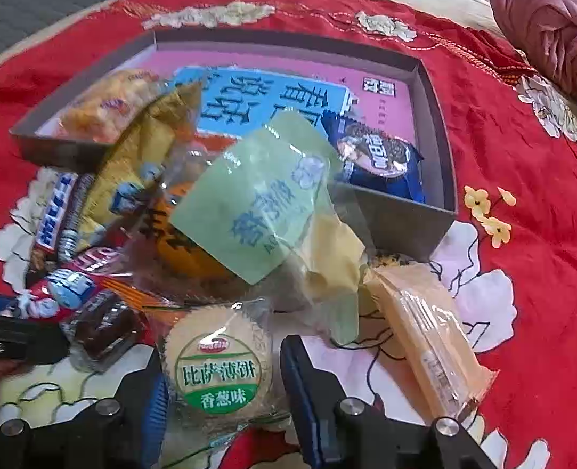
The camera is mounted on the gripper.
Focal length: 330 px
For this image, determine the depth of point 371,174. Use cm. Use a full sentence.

Seen from the camera, point 371,174 lies at a depth of 15.9cm.

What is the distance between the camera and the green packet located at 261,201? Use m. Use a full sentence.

The green packet located at 261,201 appears at a camera distance of 0.116m.

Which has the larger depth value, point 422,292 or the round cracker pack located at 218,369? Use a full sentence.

Of point 422,292 and the round cracker pack located at 218,369, the one with the larger depth is point 422,292.

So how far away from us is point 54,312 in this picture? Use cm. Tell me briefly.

Point 54,312 is at a depth of 10.7cm.

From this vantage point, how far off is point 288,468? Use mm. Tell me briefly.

The camera sees point 288,468 at a depth of 95mm.

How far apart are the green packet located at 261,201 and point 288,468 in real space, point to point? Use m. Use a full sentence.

The actual distance between the green packet located at 261,201 and point 288,468 is close to 0.097m.

